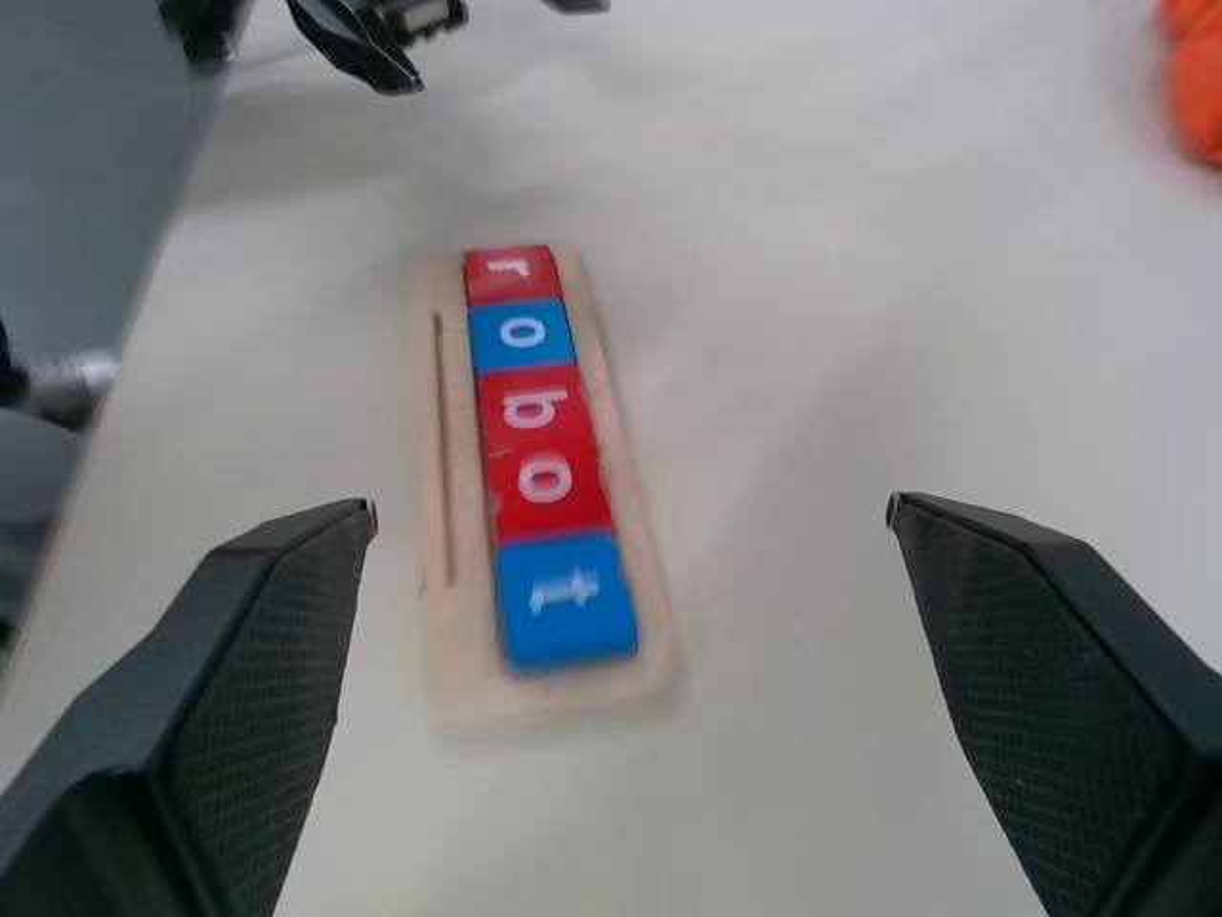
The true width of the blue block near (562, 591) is 3.3 cm.
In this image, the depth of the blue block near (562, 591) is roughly 19.3 cm.
